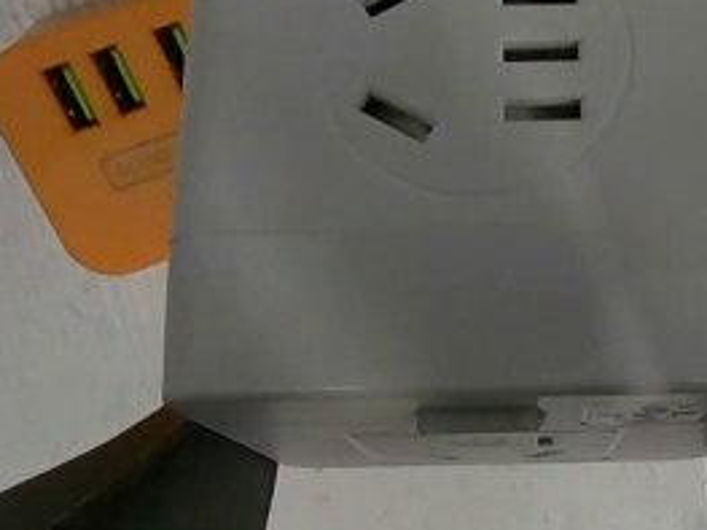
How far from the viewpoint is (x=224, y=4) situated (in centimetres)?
10.4

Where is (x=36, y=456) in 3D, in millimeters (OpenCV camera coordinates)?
(-76, 47, 273)

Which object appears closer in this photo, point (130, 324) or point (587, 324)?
point (587, 324)

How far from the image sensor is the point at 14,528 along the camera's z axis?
92 mm

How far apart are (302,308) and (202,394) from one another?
0.038 feet

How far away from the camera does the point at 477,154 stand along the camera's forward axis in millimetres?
96

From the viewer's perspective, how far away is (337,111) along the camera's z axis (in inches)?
3.92

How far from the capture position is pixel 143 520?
0.333 ft

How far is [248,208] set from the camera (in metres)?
0.100

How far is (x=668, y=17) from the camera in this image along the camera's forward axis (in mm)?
95

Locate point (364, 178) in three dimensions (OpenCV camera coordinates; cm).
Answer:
(0.1, -0.8, 9.8)

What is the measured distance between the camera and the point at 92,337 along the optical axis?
261mm

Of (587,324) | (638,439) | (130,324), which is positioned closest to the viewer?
(587,324)

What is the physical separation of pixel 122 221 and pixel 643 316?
5.69 inches

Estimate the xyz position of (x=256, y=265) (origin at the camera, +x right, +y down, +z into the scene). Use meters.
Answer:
(-0.008, 0.000, 0.099)

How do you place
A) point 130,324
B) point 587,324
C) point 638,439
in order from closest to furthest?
point 587,324
point 638,439
point 130,324

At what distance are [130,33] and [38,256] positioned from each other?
0.071 meters

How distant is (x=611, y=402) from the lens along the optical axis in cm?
9.4

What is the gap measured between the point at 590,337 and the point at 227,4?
0.153 feet

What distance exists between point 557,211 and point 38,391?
19.9 centimetres

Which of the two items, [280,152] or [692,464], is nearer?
[280,152]

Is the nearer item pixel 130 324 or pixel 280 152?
pixel 280 152

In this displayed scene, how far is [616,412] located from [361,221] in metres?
0.030
